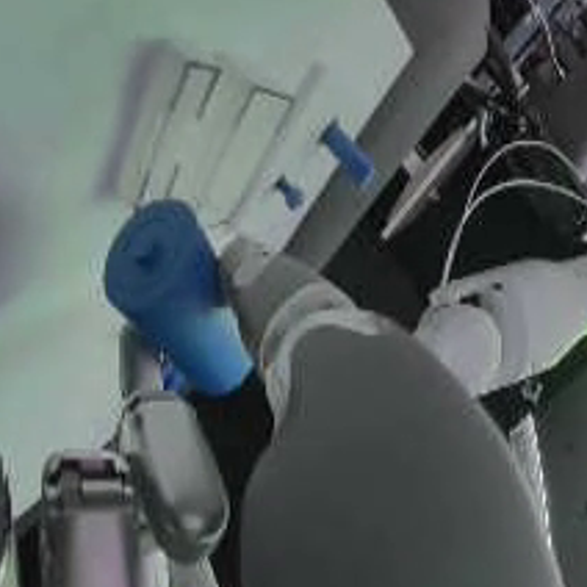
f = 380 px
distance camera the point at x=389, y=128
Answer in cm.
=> approx. 44.6 cm
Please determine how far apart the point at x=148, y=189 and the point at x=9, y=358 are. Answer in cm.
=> approx. 9.1 cm
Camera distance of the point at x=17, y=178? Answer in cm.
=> approx. 9.9 cm
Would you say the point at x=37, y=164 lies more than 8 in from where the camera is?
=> no
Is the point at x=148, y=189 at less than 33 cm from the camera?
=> yes
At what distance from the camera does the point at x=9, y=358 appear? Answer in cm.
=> approx. 14.0 cm
